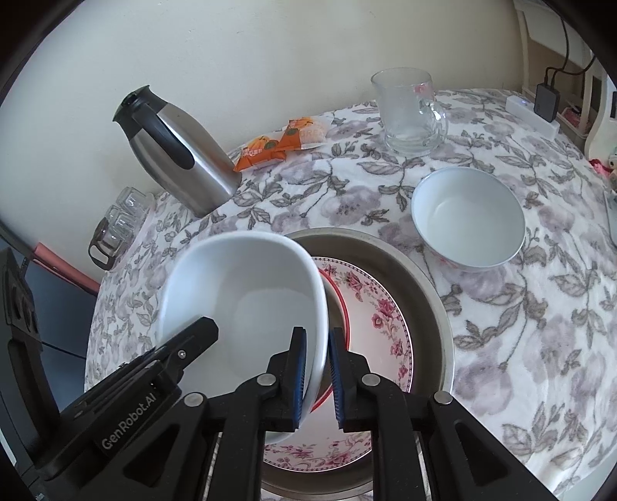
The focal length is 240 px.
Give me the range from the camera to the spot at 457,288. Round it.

20cm

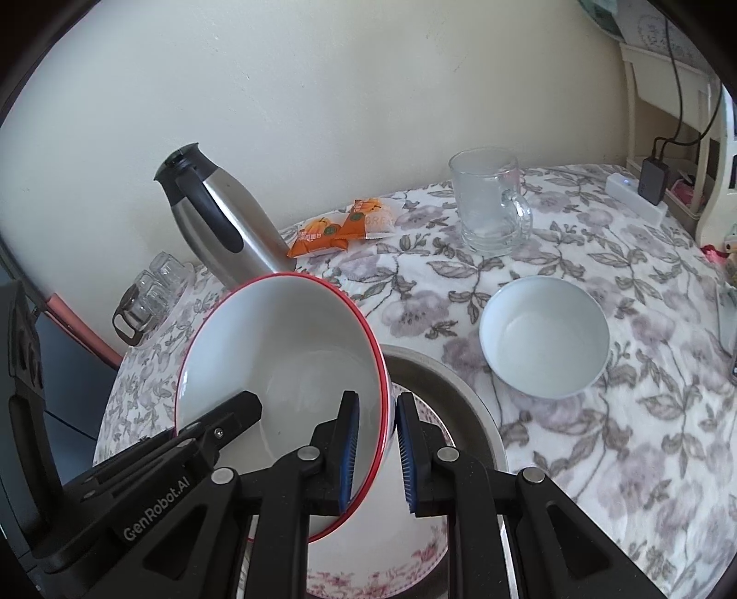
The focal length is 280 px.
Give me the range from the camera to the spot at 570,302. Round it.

21cm

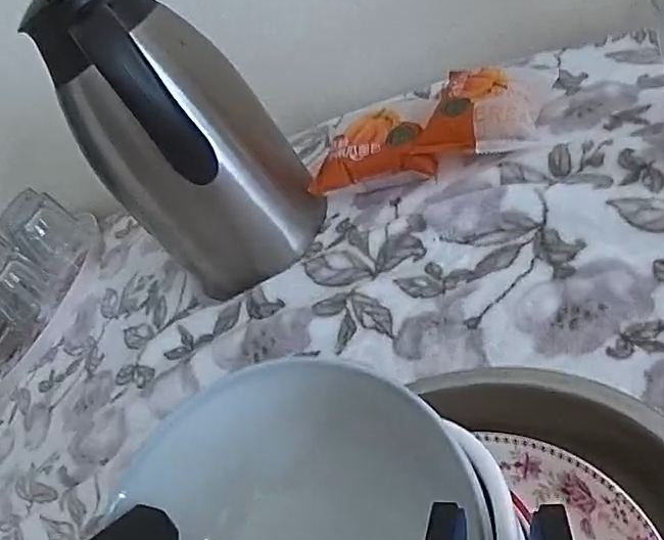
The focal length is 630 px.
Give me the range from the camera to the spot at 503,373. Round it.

24cm

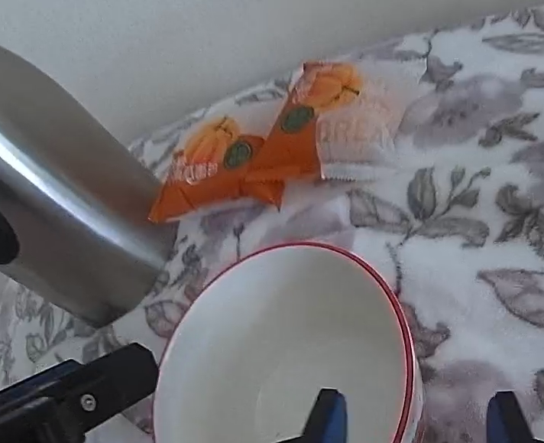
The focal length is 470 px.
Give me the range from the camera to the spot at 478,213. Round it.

21cm

